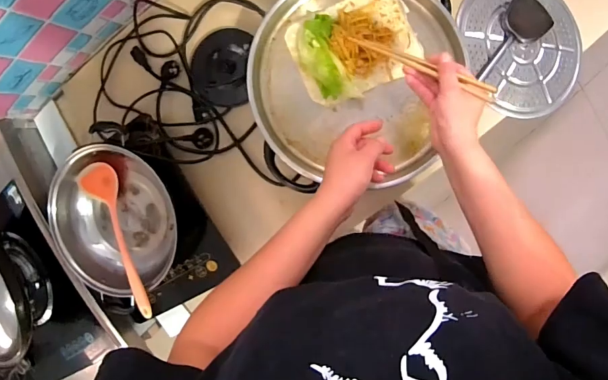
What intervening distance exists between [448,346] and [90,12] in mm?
746

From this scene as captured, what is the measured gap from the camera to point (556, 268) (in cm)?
35.6

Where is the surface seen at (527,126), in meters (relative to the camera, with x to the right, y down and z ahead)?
(0.815, -0.206, 1.340)

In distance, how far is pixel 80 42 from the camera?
2.301ft

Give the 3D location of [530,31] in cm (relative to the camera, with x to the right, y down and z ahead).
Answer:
(44.1, -29.1, 67.0)

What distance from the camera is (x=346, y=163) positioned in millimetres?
474

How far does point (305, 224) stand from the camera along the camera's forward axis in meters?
0.455

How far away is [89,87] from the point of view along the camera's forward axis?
2.633 feet

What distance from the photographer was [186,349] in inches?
15.12

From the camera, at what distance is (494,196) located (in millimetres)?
417

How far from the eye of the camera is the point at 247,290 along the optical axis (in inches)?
16.87

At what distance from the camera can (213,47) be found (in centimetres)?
75.1

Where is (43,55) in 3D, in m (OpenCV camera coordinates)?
(-0.492, -0.237, 0.638)
